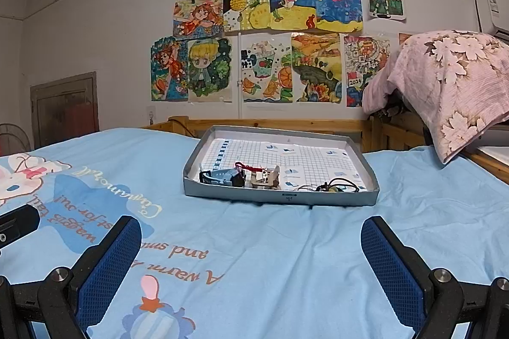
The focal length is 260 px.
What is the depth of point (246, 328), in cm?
17.4
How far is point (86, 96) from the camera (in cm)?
158.6
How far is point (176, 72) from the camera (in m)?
1.422
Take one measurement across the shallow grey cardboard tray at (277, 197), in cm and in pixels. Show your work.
Real size: about 37.6 cm
Opposite edges: (187, 160), (374, 174)
Apparent size = sqrt((374 - 187)^2 + (174 - 160)^2) = 188 px
